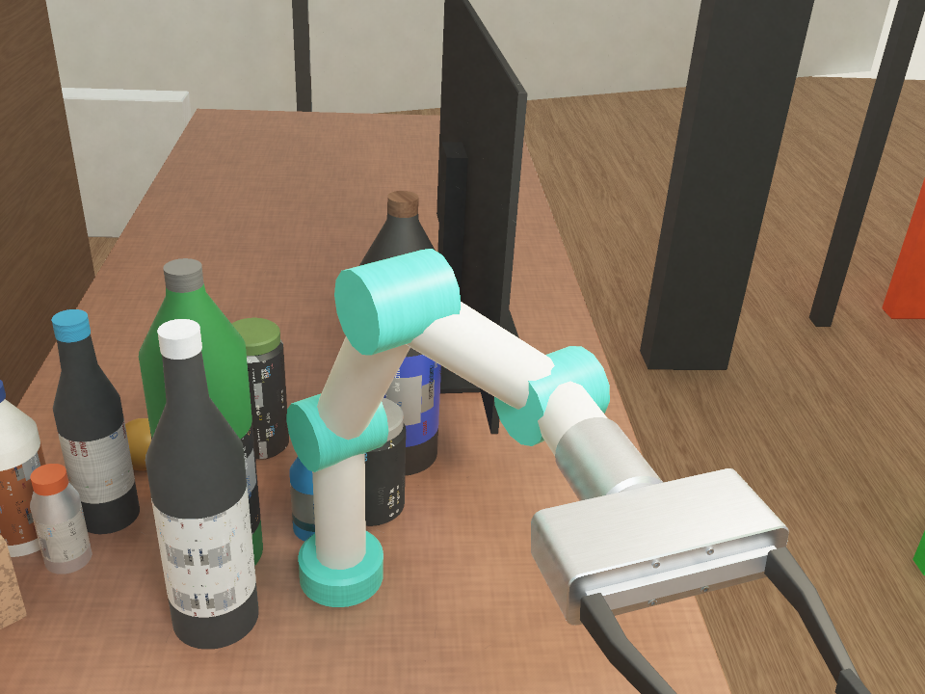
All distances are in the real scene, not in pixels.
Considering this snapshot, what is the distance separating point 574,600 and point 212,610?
38.7cm

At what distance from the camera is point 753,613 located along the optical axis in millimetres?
1729

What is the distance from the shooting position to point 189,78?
3.83 meters

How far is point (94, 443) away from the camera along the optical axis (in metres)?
0.86

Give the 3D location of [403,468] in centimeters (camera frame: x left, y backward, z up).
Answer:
(6.0, -92.5, -12.3)

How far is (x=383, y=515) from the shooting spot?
3.046ft

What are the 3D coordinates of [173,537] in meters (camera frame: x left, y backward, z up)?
(0.231, -0.733, -0.152)

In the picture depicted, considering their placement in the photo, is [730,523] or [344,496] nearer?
[730,523]

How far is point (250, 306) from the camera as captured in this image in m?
1.32

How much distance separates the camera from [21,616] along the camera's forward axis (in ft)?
2.67

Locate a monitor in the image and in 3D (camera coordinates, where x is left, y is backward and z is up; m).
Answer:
[478,174], at (-0.018, -1.010, 0.190)

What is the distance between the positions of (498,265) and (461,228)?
244mm

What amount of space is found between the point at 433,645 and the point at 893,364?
6.960 ft

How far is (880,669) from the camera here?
1630mm

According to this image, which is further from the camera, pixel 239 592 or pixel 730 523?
pixel 239 592

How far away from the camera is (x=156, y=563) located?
0.88 metres

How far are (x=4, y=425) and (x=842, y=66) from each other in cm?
545.1
